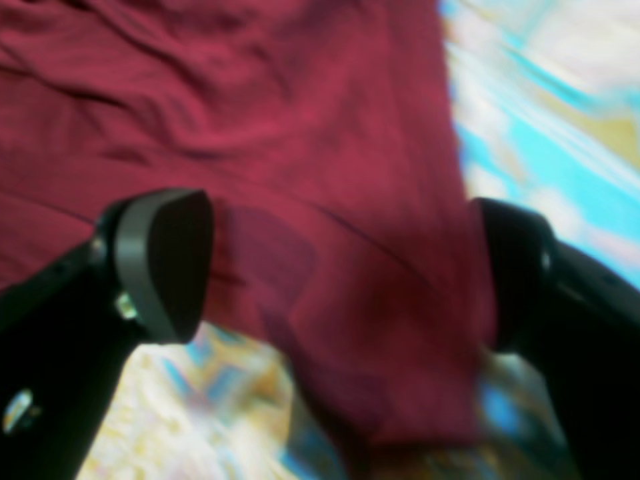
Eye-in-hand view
distance from camera to the spot at column 483, row 27: 115 millimeters.
the spot at column 532, row 195 depth from viewpoint: 106 millimeters.
camera-to-spot at column 568, row 68 distance: 104 millimeters.
the spot at column 635, row 208 distance from viewpoint: 94 millimeters.
the spot at column 585, row 218 camera distance: 99 millimeters.
the spot at column 184, row 361 depth (from camera): 159 millimeters.
measured depth of the spot at column 496, row 38: 113 millimeters.
